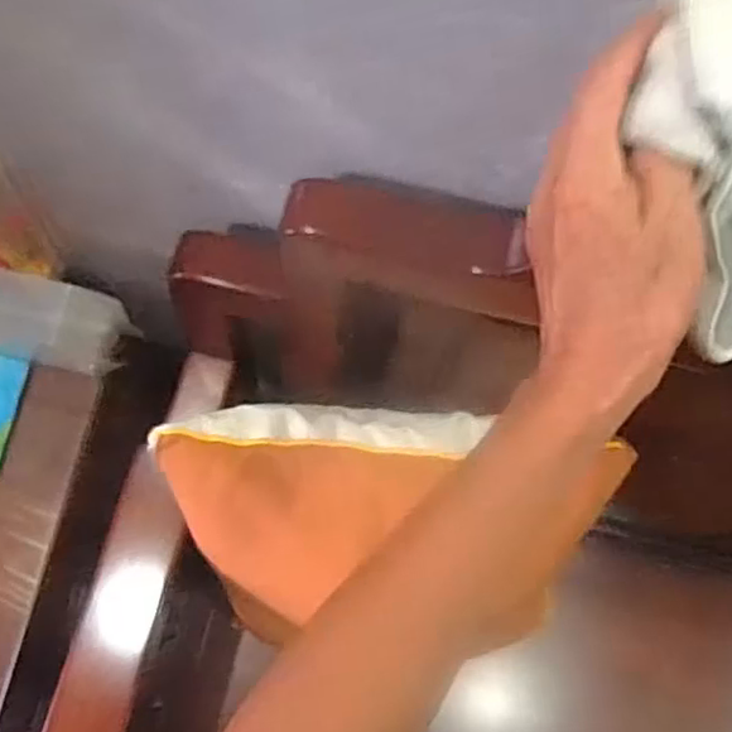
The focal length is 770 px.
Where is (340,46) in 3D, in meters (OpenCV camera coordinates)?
(-0.017, -0.178, 0.468)

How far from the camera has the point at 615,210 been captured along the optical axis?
32.2cm

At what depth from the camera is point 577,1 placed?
0.391 metres

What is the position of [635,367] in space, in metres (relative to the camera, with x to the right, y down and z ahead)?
(0.107, 0.004, 0.321)

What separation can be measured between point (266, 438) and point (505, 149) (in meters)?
0.286

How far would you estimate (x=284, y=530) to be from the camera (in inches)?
25.27

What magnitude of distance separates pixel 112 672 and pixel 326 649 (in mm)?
450

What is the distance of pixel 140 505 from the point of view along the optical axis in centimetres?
68.7

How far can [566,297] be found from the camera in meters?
0.330

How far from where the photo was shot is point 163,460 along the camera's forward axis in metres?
0.609

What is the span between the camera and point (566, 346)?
0.331 meters

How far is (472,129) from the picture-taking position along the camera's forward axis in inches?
18.48

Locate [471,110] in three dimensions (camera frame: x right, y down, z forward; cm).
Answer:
(5.7, -13.9, 46.3)

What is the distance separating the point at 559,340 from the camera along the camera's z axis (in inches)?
13.16
